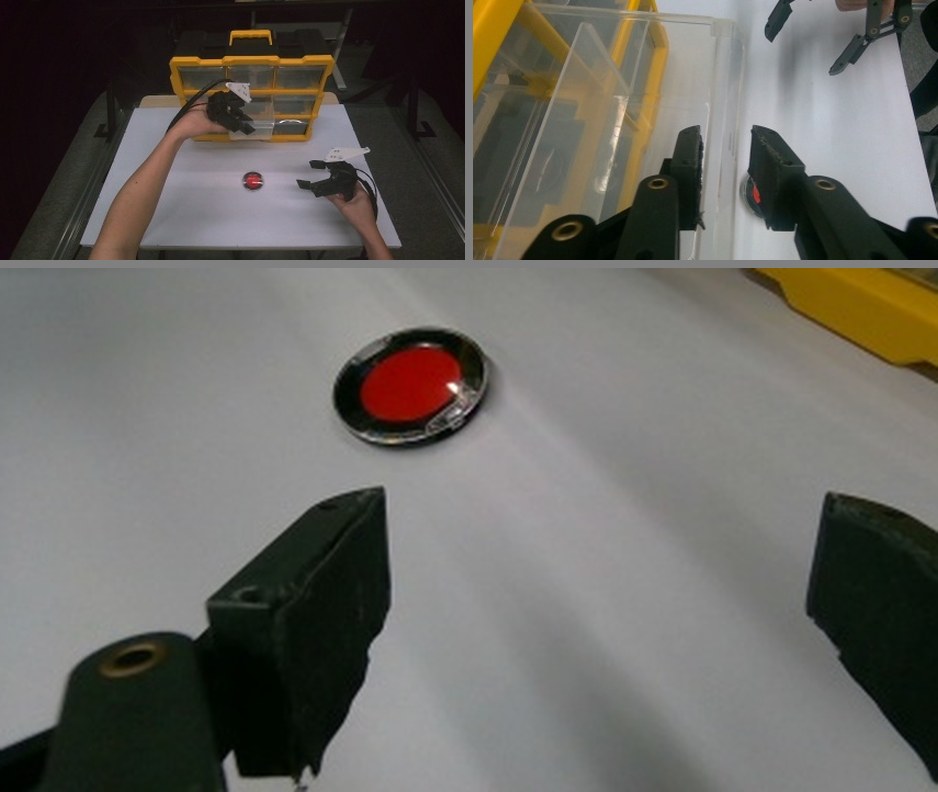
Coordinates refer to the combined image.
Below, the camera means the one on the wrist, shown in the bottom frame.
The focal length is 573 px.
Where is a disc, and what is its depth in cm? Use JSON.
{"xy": [412, 384], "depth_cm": 22.9}
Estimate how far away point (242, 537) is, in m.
0.201
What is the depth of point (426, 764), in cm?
14.9
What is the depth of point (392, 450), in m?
0.216
